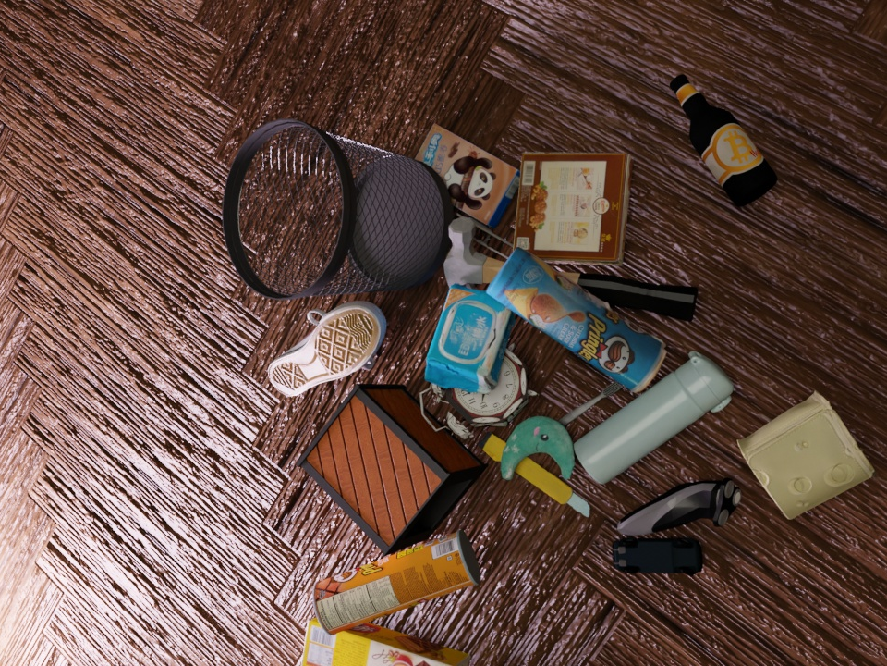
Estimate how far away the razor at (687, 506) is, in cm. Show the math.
Edge pixels: (621, 519), (738, 505)
True span across the view ≈ 14.6 cm
Apparent span = √((738 - 621)² + (519 - 505)²) = 118 px
Focal length ≈ 850 px
Distance from the camera = focal length × true span / apparent span = 850 × 14.6 / 118 = 105.2 cm
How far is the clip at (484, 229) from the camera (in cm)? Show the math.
Edge pixels: (454, 214), (512, 247)
True span across the view ≈ 9.2 cm
Apparent span = √((512 - 454)² + (247 - 214)²) = 67 px
Distance from the camera = focal length × true span / apparent span = 850 × 9.2 / 67 = 116.7 cm
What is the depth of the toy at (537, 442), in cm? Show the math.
Edge pixels: (500, 458), (574, 458)
True span across the view ≈ 9.8 cm
Apparent span = 574 - 500 = 74 px
Distance from the camera = focal length × true span / apparent span = 850 × 9.8 / 74 = 112.6 cm
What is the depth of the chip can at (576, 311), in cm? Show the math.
Edge pixels: (501, 267), (656, 374)
True span across the view ≈ 23.5 cm
Apparent span = √((656 - 501)² + (374 - 267)²) = 188 px
Distance from the camera = focal length × true span / apparent span = 850 × 23.5 / 188 = 106.2 cm
